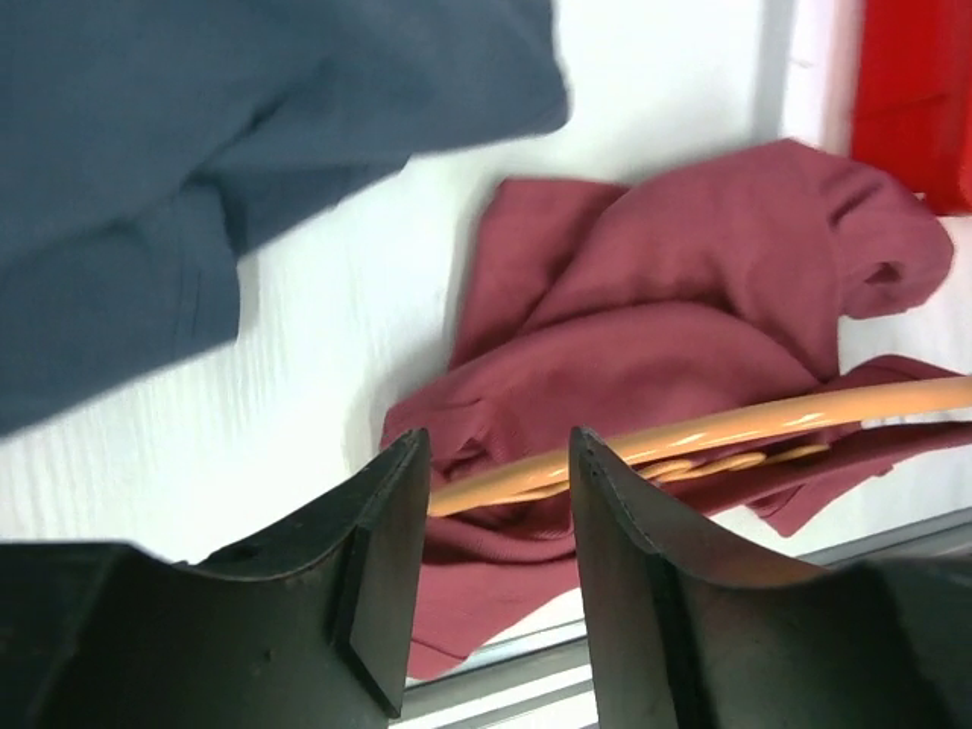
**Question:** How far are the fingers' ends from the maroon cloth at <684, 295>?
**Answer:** 18.5cm

